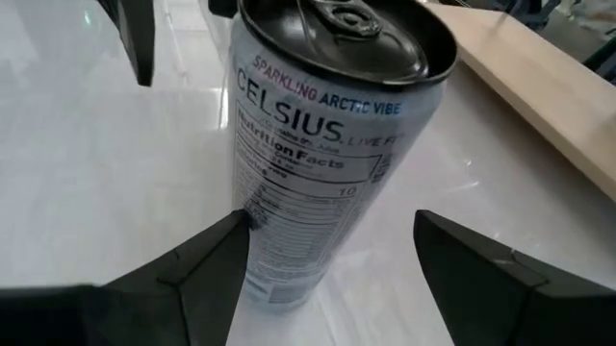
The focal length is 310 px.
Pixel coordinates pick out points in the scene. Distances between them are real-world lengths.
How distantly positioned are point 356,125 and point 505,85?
333mm

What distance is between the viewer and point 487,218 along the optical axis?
0.845ft

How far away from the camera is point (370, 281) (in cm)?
20.1

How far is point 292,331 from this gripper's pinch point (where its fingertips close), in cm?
9.6

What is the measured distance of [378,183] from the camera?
3.57 inches

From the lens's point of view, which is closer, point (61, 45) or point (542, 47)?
point (61, 45)

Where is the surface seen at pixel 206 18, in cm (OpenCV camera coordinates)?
(-12.7, -19.3, 38.6)

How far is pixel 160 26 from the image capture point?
35.4cm

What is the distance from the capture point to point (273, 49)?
64mm

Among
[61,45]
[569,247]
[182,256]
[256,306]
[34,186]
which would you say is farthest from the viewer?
[61,45]

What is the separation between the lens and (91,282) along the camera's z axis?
169 mm

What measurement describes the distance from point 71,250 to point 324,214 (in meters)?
0.167

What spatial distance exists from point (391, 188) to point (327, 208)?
177mm

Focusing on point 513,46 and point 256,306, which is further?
point 513,46

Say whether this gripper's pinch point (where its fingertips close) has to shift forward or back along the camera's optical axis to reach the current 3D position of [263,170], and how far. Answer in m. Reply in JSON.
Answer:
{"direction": "back", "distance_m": 0.022}

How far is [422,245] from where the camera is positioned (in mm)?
102

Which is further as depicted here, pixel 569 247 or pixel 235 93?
pixel 569 247

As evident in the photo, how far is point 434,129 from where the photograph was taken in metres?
0.326

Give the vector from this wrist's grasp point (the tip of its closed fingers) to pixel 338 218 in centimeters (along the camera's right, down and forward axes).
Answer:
(-0.1, -0.4, -1.0)

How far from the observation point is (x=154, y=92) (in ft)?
0.915

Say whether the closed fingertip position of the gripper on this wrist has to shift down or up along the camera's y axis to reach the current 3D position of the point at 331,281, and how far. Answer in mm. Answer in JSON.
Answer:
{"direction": "down", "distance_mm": 49}

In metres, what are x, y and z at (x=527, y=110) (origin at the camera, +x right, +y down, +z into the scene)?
(0.218, -0.063, 0.306)

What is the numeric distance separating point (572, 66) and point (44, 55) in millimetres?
597

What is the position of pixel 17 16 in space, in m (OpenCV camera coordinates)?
(-0.294, -0.159, 0.314)

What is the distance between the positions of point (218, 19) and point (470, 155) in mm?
336

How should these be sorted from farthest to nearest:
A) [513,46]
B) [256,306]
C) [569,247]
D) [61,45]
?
1. [513,46]
2. [61,45]
3. [569,247]
4. [256,306]

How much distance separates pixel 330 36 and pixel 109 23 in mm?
370
